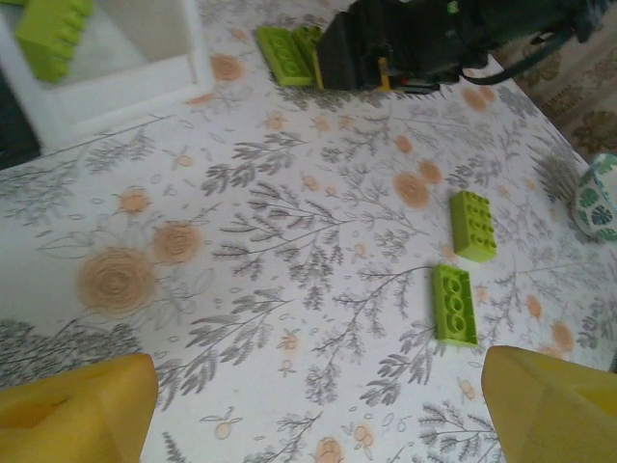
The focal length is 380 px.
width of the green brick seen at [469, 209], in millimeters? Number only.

37

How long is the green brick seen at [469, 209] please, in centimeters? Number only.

6.5

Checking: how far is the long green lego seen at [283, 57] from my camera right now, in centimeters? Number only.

34.5

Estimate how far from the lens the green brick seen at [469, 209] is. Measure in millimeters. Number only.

347

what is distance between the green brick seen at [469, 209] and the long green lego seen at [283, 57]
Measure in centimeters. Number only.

22.2

